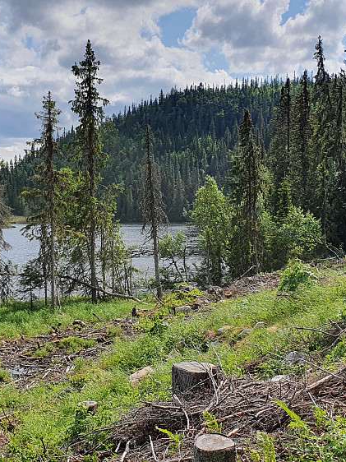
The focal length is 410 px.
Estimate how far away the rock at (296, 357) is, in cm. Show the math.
Edge pixels: (286, 359), (306, 355)
Actual span ≈ 25.3 cm
Apparent span = sqrt((306 - 286)^2 + (359 - 355)^2) = 20 px
Distance from the camera = focal length * actual span / apparent span = 410 * 25.3 / 20 = 518.6 cm
